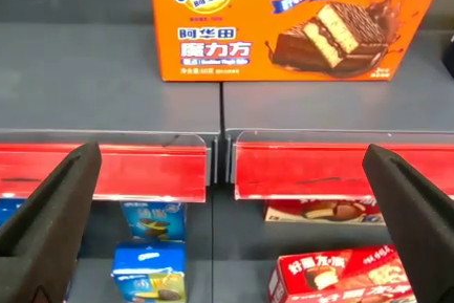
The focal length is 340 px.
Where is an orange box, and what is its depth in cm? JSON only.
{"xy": [296, 23], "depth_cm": 23.1}
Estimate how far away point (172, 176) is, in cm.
23.8
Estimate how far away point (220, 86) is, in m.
0.267
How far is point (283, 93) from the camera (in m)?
0.258
